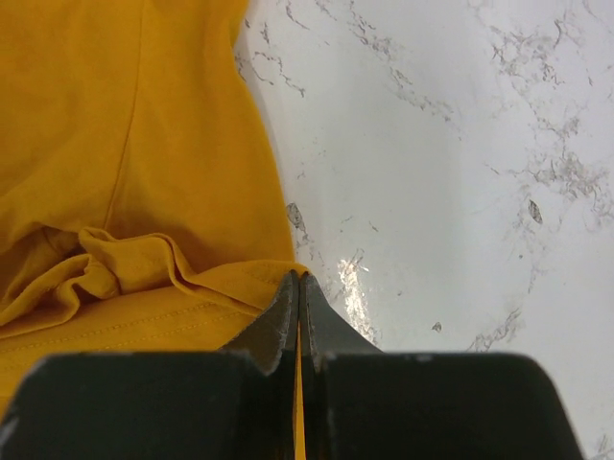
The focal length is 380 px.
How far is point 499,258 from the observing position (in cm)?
19.9

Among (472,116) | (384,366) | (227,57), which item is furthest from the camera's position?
(472,116)

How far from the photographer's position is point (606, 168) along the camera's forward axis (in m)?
0.20

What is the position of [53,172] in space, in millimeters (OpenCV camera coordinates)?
(-108, -25, 159)

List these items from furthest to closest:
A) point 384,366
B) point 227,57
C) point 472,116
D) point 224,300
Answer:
1. point 472,116
2. point 227,57
3. point 224,300
4. point 384,366

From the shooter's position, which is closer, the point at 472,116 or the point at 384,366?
the point at 384,366

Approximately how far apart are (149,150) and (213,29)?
0.216ft

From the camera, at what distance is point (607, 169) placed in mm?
201

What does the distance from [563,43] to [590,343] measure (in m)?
0.16

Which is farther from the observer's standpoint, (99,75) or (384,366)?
(99,75)

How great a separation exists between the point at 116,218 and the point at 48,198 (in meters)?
0.03

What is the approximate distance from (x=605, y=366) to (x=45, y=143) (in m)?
0.31

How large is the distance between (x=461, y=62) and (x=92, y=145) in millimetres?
184

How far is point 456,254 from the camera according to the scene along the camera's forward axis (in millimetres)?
197

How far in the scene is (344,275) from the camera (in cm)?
19.4

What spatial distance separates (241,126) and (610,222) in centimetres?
20.4

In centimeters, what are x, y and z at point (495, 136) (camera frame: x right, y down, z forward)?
(10.0, -5.0, 19.6)

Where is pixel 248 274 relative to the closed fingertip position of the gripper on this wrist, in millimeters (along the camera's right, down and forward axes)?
(-22, -2, 8)

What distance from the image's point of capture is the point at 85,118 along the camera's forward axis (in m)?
0.16

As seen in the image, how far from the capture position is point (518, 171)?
0.648ft

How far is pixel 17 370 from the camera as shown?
0.480 feet

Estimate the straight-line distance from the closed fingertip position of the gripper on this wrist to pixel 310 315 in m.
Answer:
0.05

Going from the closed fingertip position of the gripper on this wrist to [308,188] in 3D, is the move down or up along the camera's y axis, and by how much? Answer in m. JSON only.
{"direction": "up", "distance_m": 0.042}

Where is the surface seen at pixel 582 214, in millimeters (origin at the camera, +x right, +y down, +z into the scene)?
(151, -9, 201)

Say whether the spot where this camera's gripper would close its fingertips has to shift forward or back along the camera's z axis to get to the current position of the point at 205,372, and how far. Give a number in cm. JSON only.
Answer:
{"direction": "back", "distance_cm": 11.6}

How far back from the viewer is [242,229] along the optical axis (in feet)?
0.57
